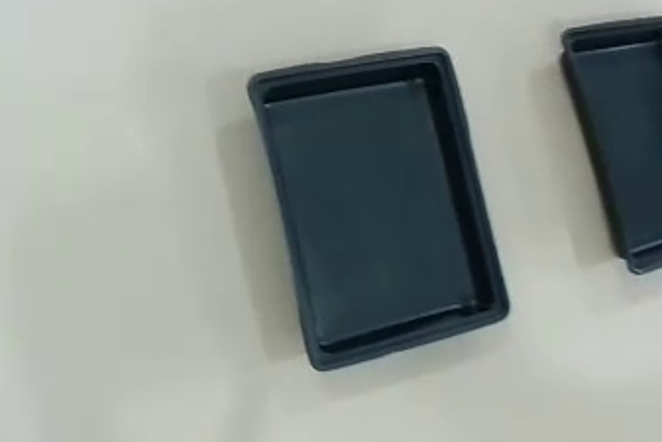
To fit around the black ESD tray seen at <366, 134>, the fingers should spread 0.130 metres.
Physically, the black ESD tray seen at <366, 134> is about 0.188 metres in length.
